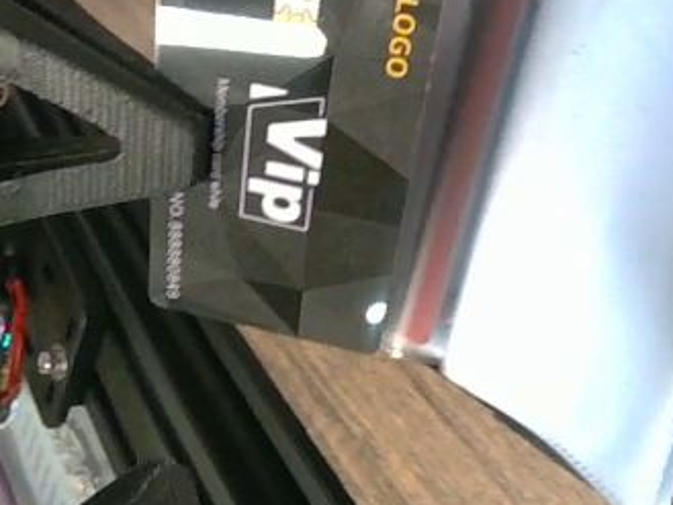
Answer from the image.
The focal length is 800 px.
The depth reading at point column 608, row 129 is 0.141 metres.
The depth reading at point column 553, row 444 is 0.152 metres.
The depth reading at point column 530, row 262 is 0.156 metres.
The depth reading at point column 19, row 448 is 0.402 metres.
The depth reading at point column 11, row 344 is 0.391 metres.
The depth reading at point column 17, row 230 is 0.381 metres.
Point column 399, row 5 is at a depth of 0.143 metres.
